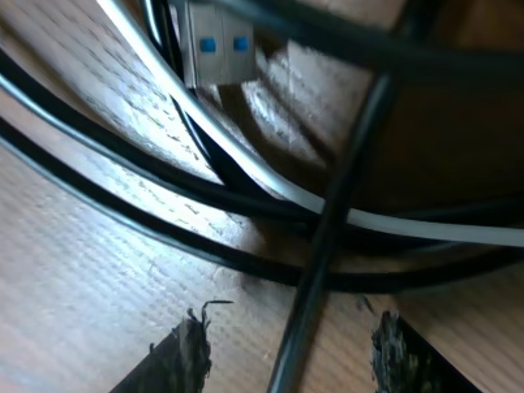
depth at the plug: 7.8 cm
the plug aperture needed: 1.4 cm
